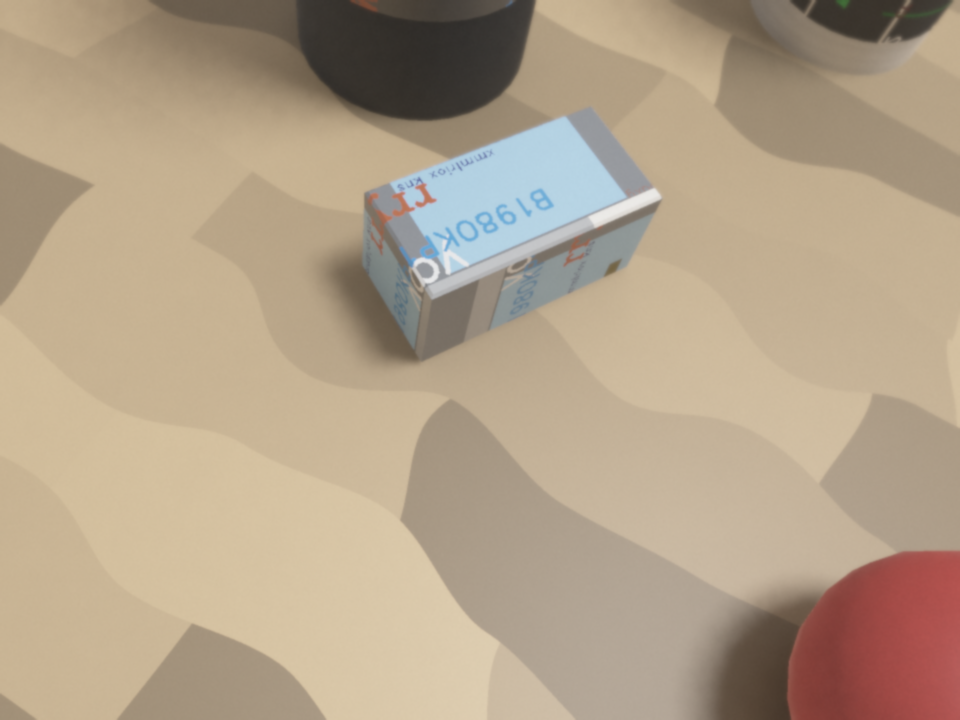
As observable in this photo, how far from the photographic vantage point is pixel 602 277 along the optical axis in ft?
0.84

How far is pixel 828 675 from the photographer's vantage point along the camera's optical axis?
17.5 centimetres

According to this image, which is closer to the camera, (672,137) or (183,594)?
(183,594)

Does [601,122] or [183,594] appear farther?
[601,122]

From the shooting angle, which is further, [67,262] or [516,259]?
[67,262]

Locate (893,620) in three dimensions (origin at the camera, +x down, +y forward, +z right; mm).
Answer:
(51, 170, 81)

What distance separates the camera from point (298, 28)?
27.8 cm

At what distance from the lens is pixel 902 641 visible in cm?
16.6

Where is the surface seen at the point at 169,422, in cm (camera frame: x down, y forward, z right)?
(1.6, 22.0, -7.9)

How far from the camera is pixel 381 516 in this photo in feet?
0.71

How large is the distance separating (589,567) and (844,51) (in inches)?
8.14

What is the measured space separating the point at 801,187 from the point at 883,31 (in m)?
0.06

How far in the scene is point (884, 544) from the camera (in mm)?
231

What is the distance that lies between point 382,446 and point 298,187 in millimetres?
86

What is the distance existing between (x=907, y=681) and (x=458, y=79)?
196 millimetres

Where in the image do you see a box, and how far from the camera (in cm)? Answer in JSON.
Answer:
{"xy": [504, 229], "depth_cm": 21.7}

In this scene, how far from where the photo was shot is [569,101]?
11.30 inches

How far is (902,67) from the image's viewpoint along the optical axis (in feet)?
1.04
